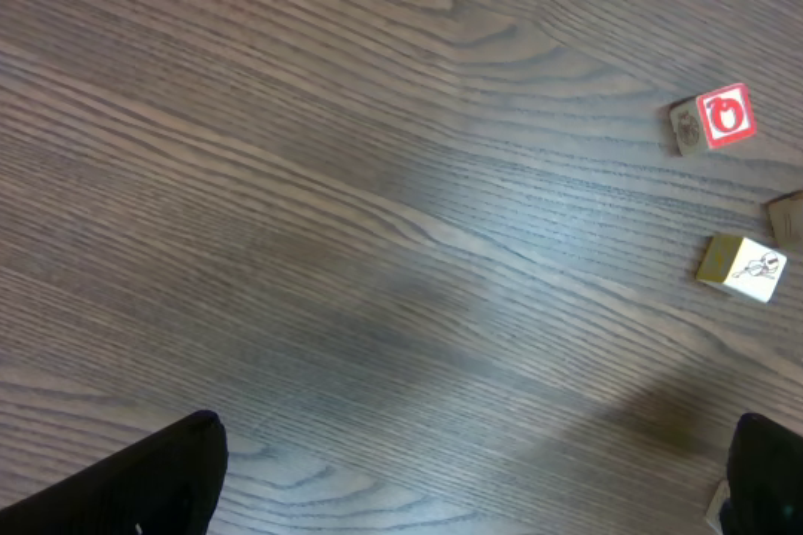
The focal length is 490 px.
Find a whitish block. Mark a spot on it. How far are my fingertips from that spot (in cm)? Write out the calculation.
Where the fingertips would meet: pixel (464, 439), depth ≈ 9.5 cm
Whitish block: pixel (741, 268), depth ≈ 27.2 cm
Ahead = object depth − fingertip depth = 27.2 − 9.5 = 17.7 cm
Right of the fingertips ≈ 15.5 cm
Down from the fingertips ≈ -3.4 cm
Straight-line distance = √(ahead² + right² + down²) = √(17.7² + 15.5² + (-3.4)²) = 23.8 cm
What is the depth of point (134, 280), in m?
0.27
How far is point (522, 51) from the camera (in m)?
0.28
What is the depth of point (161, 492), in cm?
7.2
